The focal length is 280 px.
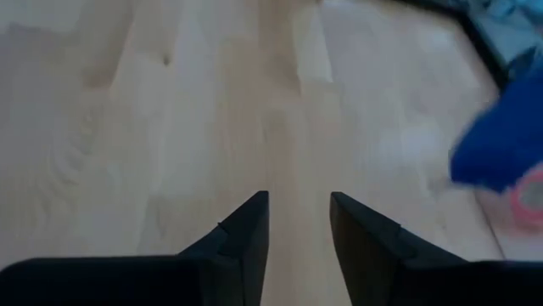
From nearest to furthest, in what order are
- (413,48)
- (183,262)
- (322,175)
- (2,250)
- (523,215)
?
1. (183,262)
2. (2,250)
3. (322,175)
4. (523,215)
5. (413,48)

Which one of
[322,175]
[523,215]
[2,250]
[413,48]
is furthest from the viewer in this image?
[413,48]

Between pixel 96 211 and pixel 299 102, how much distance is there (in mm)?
197

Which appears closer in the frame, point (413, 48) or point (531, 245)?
point (531, 245)

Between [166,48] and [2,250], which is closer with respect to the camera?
[2,250]

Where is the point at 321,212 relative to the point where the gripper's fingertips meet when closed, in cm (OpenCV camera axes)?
(2.8, 2.9, 11.7)

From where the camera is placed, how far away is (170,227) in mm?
186

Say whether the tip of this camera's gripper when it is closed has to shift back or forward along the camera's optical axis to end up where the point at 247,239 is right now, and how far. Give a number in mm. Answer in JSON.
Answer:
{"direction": "back", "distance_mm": 43}

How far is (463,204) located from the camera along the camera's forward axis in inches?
11.04

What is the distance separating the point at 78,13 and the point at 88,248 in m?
0.217

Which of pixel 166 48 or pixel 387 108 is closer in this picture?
pixel 166 48

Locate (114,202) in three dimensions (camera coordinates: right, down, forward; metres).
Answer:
(-0.107, 0.032, 0.183)

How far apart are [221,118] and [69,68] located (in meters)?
0.128

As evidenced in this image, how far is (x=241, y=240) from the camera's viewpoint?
0.066 m

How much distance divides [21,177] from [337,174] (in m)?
0.232

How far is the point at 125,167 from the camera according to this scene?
196 millimetres

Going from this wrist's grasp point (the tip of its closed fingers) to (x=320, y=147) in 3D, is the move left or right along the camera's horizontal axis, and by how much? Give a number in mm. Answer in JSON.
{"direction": "right", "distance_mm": 33}

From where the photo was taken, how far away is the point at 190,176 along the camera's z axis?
8.19 inches

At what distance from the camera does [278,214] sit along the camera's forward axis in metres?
0.214

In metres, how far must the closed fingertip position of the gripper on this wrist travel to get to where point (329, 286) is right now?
0.122

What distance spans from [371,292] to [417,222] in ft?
0.694

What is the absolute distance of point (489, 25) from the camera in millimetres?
490

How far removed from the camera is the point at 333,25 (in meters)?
0.372

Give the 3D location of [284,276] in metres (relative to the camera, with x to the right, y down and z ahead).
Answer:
(0.007, 0.086, 0.193)

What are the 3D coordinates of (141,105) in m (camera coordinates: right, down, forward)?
(-0.109, -0.040, 0.224)

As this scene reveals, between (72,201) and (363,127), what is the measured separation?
0.260 m

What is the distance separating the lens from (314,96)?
0.957 feet
